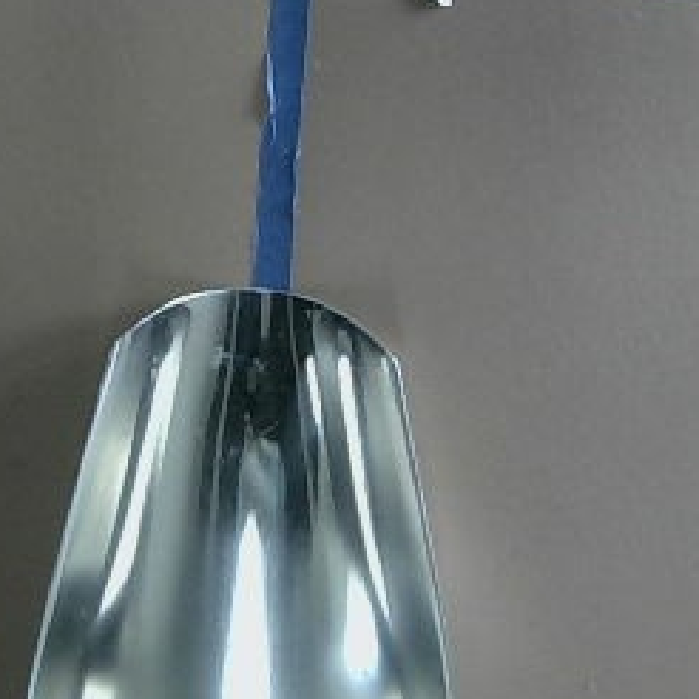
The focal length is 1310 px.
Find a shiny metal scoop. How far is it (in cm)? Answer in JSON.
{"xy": [237, 672], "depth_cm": 31.4}
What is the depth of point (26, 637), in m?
0.34
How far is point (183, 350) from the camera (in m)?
0.33
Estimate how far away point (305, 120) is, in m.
0.34
